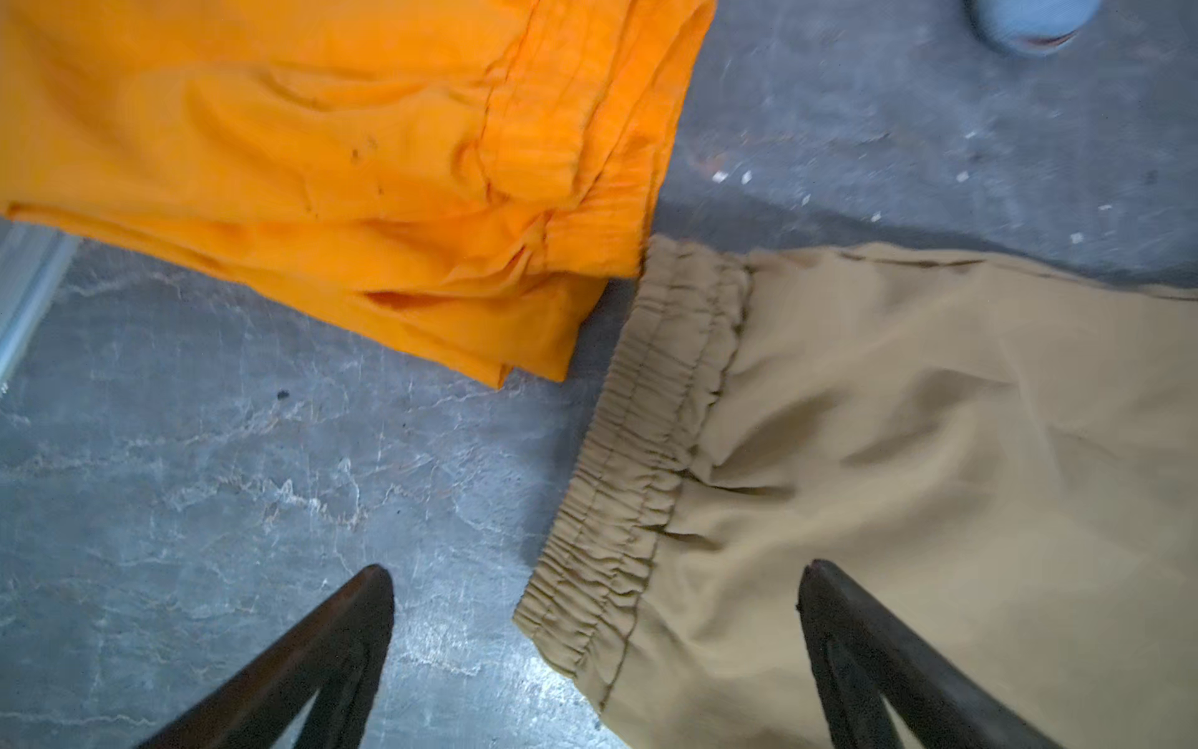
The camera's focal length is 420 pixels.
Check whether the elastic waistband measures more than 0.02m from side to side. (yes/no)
Yes.

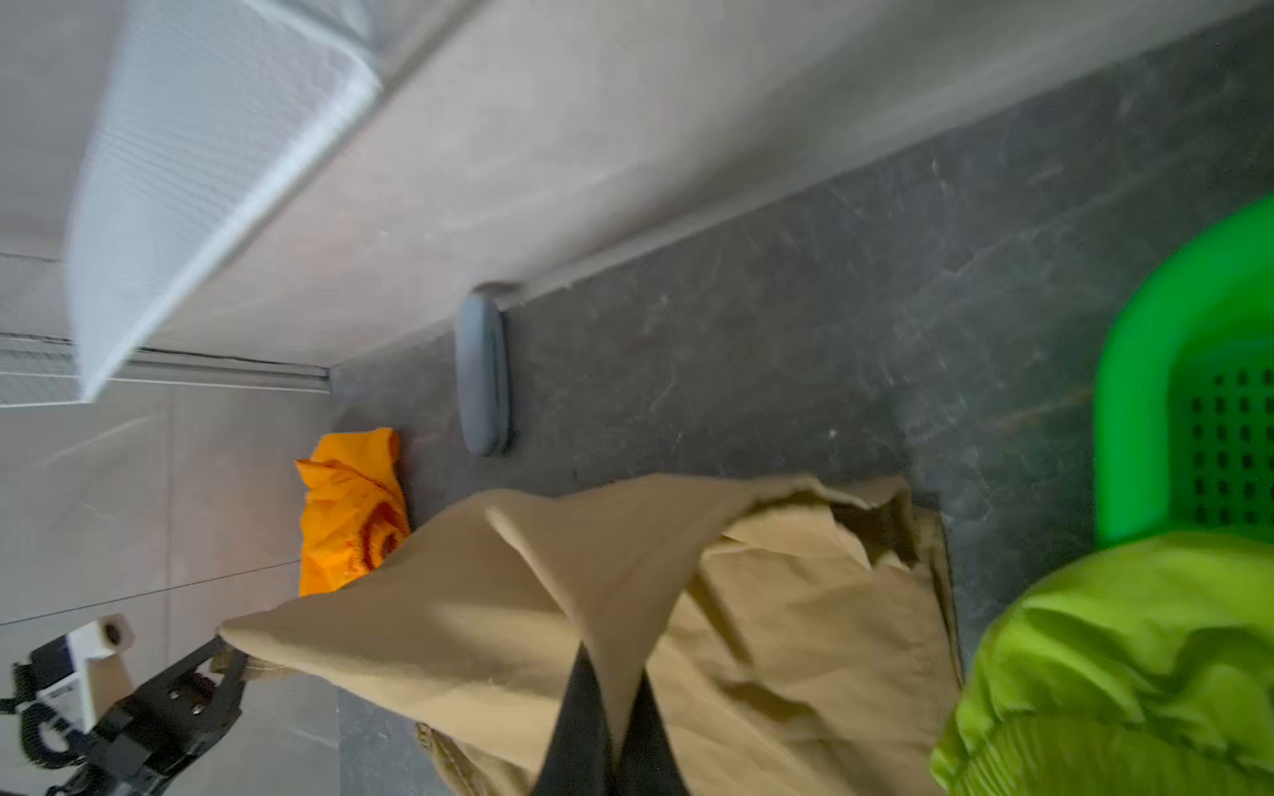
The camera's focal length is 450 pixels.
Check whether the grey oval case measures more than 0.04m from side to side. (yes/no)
Yes.

